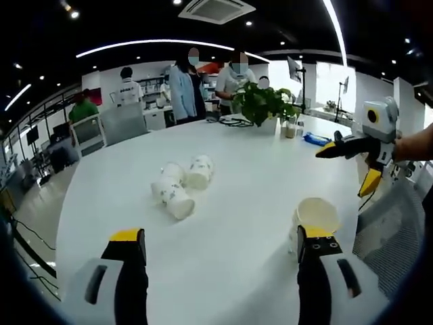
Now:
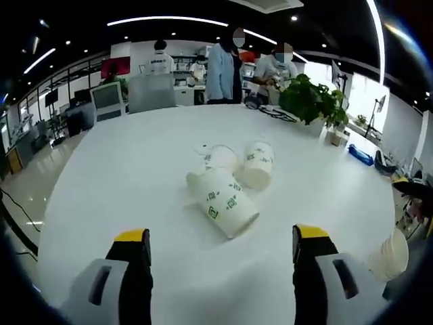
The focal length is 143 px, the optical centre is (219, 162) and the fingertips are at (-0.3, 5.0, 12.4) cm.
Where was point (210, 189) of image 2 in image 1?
[160, 190]
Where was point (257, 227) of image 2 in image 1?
[198, 212]
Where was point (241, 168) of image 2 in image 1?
[186, 175]
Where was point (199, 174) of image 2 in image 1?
[155, 183]
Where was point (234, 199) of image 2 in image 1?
[173, 193]
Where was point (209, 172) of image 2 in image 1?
[159, 181]
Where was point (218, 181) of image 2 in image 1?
[164, 184]
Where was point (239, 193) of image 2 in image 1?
[177, 189]
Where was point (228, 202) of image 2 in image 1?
[170, 195]
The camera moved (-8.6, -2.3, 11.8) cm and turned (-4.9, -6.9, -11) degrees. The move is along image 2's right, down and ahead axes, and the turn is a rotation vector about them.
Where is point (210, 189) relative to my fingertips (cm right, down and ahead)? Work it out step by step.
Same point in image 1: (160, 190)
Lens distortion: too large to triangulate
Estimated depth ≈ 18.4 cm
Right of the camera ≈ -1.3 cm
Down from the camera ≈ 3.6 cm
Offset = (right, down, depth) - fingertips = (-1.3, 3.6, 18.4) - (-0.3, 5.0, 12.4) = (-1.0, -1.4, 6.0) cm
If I closed now, would that point be between the fingertips? no
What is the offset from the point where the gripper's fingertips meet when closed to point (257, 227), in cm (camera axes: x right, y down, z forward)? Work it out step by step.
Same point in image 1: (198, 212)
Lens distortion: too large to triangulate
Estimated depth ≈ 20.0 cm
Right of the camera ≈ 5.8 cm
Down from the camera ≈ 10.0 cm
Offset = (right, down, depth) - fingertips = (5.8, 10.0, 20.0) - (-0.3, 5.0, 12.4) = (6.1, 5.0, 7.6) cm
If I closed now, would that point be between the fingertips? no
